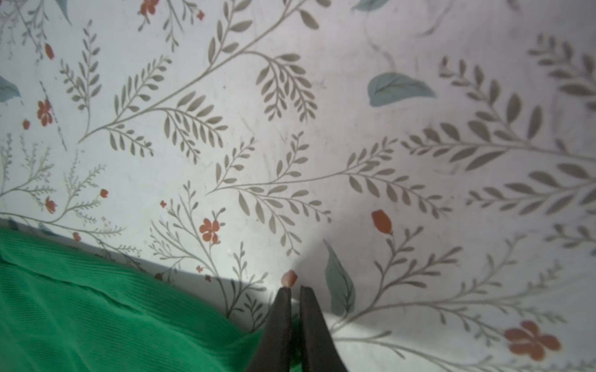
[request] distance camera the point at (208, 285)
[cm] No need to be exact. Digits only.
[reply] 12
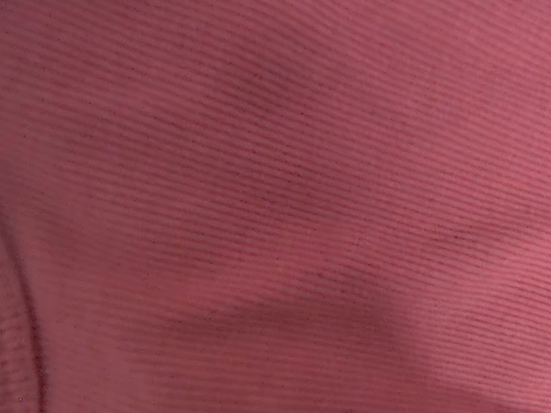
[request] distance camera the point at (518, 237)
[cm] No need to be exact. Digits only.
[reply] 8
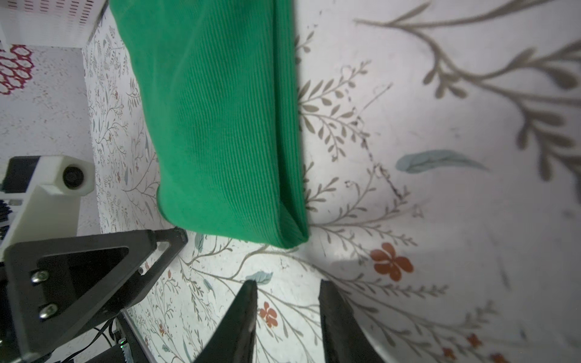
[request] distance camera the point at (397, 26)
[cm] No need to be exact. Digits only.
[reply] 7
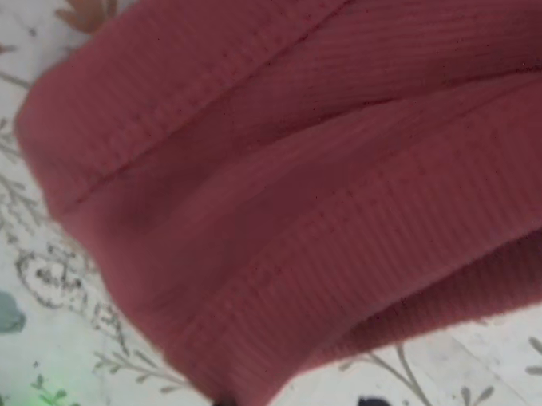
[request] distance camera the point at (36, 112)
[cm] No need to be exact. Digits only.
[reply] 10
